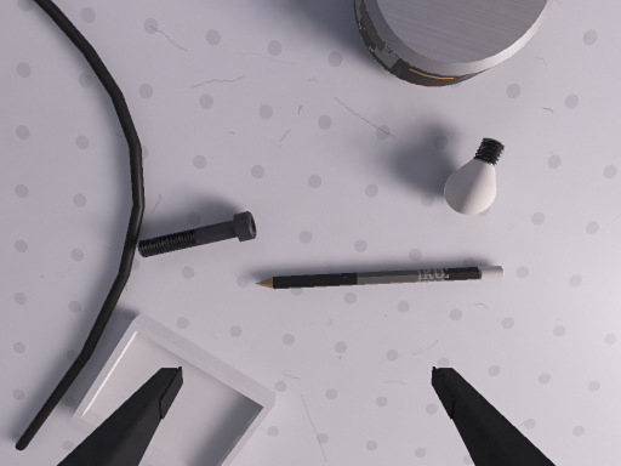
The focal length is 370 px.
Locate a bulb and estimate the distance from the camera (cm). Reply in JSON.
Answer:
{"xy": [474, 180], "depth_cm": 18.2}

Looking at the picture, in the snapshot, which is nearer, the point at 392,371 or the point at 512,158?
the point at 512,158

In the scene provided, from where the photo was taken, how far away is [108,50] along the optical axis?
0.631 ft

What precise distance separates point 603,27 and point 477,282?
5.75 inches

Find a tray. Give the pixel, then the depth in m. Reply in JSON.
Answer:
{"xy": [200, 407], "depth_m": 0.229}

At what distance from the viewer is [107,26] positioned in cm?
19.0

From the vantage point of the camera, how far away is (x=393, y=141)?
7.93 inches

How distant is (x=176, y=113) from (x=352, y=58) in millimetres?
97

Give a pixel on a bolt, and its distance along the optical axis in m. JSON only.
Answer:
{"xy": [201, 236], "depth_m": 0.199}

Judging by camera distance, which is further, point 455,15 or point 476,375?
point 476,375

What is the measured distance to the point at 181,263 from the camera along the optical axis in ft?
0.704

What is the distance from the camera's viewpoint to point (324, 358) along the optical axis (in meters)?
0.226

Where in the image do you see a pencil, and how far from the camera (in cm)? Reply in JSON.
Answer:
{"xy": [385, 277], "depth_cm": 20.9}

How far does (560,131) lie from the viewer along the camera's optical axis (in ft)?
0.658

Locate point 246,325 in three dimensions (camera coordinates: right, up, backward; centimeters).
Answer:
(-3.8, -5.5, -22.2)

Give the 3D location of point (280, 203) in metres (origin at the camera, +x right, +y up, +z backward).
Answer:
(-0.017, 0.017, -0.208)

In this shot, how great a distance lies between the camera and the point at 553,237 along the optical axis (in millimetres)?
212

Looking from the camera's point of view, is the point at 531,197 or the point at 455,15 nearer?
the point at 455,15

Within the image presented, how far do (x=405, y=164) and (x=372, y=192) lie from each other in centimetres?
2.3

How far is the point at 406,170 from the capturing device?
204mm

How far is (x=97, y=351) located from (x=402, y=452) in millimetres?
200
